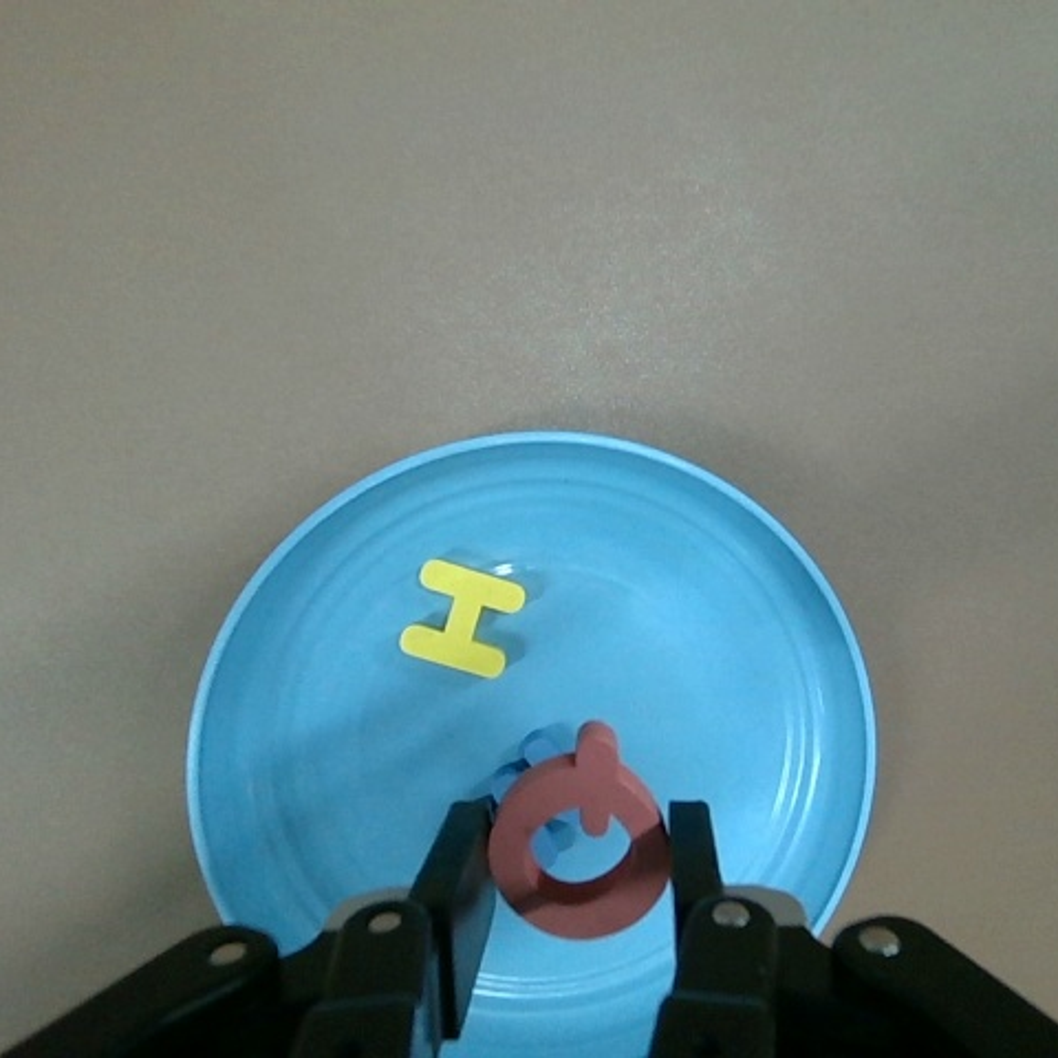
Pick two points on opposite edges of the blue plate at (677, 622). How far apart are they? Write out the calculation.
True size ≈ 18.9 cm
Opposite edges: (197, 700), (865, 673)
Size in pixels = √((865 − 197)² + (700 − 673)²) = 669 px
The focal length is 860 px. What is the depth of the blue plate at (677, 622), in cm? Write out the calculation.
Distance from the camera = focal length × true size ÷ size in pixels = 860 × 18.9 ÷ 669 = 24.3 cm
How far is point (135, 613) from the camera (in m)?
0.25
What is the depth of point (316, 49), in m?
0.24
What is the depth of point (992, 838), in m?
0.29
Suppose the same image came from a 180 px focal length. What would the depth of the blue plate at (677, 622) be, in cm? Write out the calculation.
Distance from the camera = focal length × true size ÷ size in pixels = 180 × 18.9 ÷ 669 = 5.1 cm
